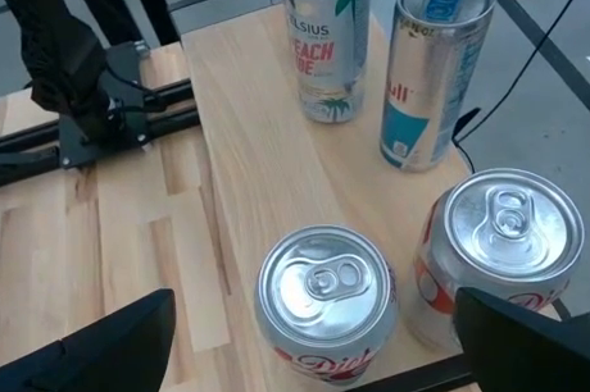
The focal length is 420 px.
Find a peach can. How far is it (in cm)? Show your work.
Position in the image: (328, 57)
Edge pixels: (295, 60), (366, 60)
Apparent size = 366 − 295 = 71 px
True size ≈ 5.3 cm
Depth = focal length × true size ÷ apparent size = 420 × 5.3 ÷ 71 = 31.4 cm
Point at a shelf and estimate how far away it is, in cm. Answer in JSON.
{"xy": [258, 191], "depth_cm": 34.5}
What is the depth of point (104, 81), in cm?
59.1
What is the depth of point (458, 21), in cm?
21.9
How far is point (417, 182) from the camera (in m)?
0.324
